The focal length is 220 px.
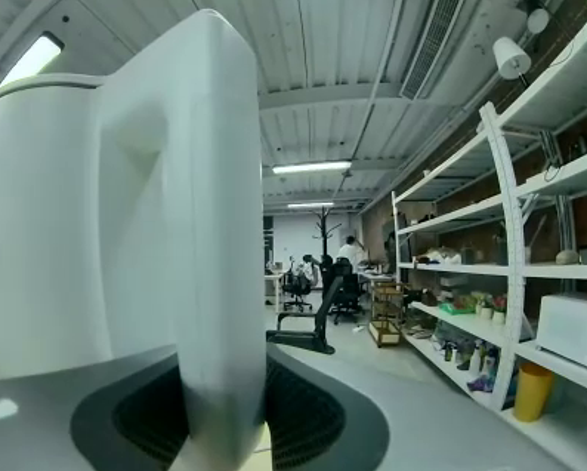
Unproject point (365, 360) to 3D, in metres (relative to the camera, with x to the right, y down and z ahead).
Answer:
(0.857, 1.369, 2.351)

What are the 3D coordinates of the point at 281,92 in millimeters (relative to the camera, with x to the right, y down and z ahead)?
(-70, -1587, 2284)

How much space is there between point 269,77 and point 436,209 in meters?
2.77

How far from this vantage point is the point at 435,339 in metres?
2.22

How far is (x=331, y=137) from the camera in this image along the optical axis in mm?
3384

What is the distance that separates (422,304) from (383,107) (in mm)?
2345

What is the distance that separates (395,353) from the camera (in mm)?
2461

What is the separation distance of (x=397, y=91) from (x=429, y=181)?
1011 millimetres

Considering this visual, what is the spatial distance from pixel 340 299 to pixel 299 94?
349.6 cm

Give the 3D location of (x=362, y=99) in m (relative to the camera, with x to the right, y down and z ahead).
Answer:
(0.792, -1.422, 2.236)

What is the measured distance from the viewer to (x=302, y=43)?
1.68 meters

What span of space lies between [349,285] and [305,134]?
9.126ft

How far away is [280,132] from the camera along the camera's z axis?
10.478 ft

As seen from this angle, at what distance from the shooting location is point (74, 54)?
107.3 cm

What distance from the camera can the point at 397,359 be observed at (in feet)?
7.59

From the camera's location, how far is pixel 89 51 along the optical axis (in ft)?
3.69

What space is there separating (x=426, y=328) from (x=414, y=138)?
276.6 cm

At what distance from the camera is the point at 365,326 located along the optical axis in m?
3.51
